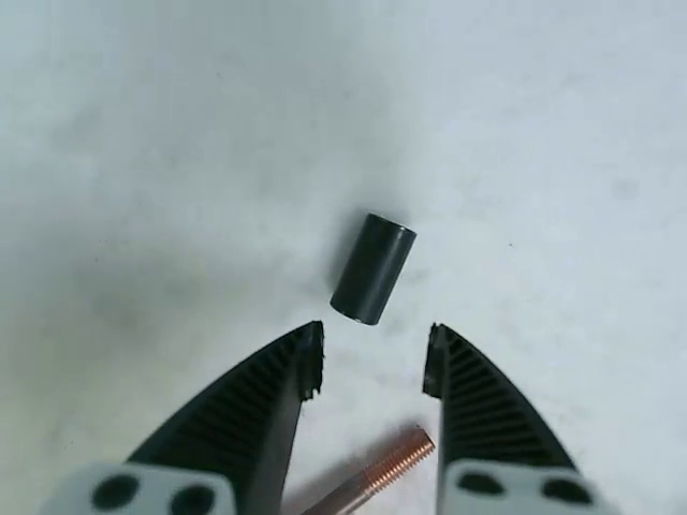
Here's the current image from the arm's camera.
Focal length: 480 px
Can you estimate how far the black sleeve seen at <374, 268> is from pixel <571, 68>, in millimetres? 93 mm
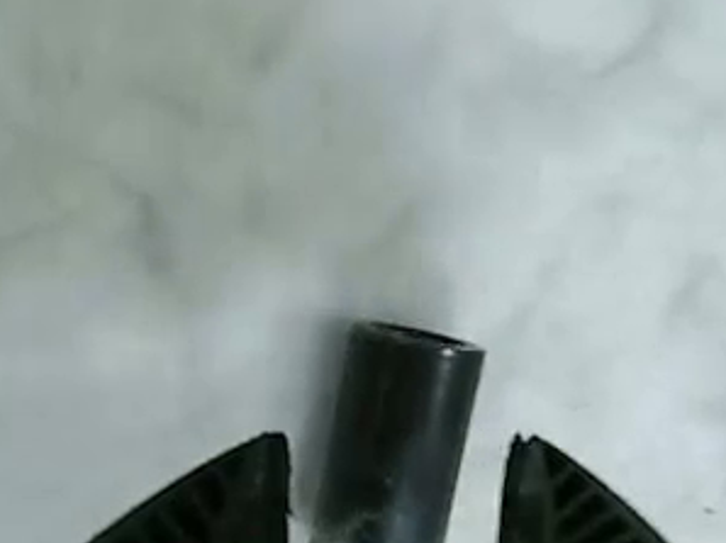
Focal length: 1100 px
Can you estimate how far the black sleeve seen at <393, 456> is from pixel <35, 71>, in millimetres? 64 mm
